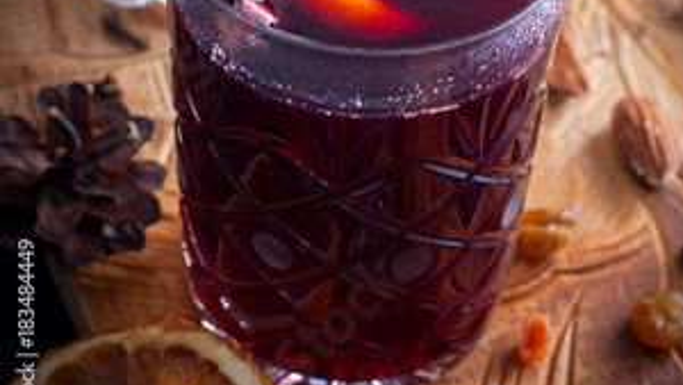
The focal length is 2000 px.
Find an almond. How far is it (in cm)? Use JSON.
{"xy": [647, 140], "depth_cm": 39.4}
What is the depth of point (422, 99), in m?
0.309
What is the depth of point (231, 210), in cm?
33.8
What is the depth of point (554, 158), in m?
0.397
